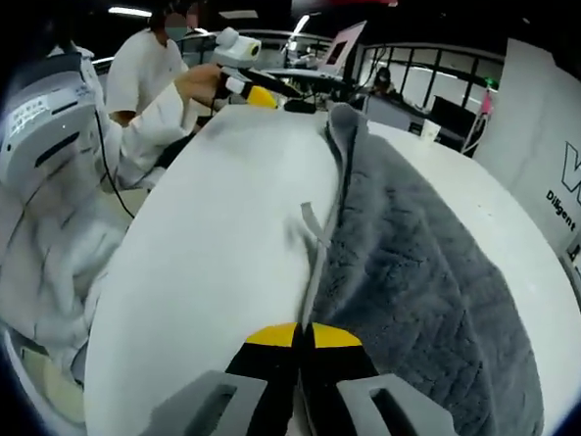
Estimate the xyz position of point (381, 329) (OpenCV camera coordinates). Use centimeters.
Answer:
(6.4, 7.8, 12.0)

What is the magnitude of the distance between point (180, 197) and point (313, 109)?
51.4 centimetres

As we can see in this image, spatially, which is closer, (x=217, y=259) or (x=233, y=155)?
(x=217, y=259)

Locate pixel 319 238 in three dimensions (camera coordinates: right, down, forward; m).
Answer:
(0.026, 0.018, 0.183)

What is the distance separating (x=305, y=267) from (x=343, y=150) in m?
0.258

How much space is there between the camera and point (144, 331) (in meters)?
0.102

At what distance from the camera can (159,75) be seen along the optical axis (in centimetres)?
52.4

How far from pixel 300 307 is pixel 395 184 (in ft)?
0.755

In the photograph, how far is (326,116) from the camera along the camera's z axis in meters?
0.585

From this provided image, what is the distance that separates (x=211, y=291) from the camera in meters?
0.136

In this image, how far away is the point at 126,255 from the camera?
145 mm

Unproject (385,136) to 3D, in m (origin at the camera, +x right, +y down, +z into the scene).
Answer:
(0.275, -0.242, 0.531)

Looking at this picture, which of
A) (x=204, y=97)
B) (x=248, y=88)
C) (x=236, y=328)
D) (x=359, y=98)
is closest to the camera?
(x=236, y=328)

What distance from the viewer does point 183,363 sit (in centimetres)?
9.4

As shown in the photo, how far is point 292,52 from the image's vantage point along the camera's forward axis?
5119 millimetres

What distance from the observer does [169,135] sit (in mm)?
329

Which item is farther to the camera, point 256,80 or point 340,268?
point 256,80

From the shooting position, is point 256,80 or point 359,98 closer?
point 256,80

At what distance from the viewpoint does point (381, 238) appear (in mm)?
185

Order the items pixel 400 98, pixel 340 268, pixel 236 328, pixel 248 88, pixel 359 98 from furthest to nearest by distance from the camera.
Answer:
pixel 359 98, pixel 400 98, pixel 248 88, pixel 340 268, pixel 236 328

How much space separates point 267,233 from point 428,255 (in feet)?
0.524

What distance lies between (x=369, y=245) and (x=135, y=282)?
8.09 inches
